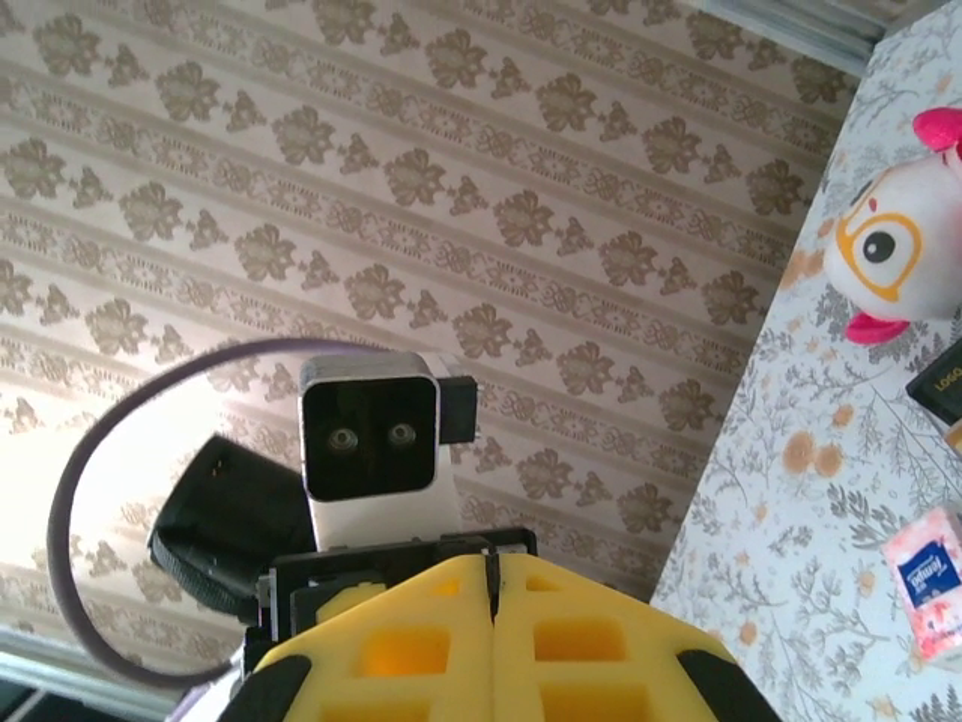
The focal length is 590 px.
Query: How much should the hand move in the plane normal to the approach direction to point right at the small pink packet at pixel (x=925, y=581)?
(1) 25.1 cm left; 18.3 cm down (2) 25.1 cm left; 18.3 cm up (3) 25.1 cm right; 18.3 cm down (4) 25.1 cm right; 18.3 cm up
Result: (3) 25.1 cm right; 18.3 cm down
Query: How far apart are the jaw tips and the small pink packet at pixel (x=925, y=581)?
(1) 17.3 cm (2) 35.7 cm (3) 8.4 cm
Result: (2) 35.7 cm
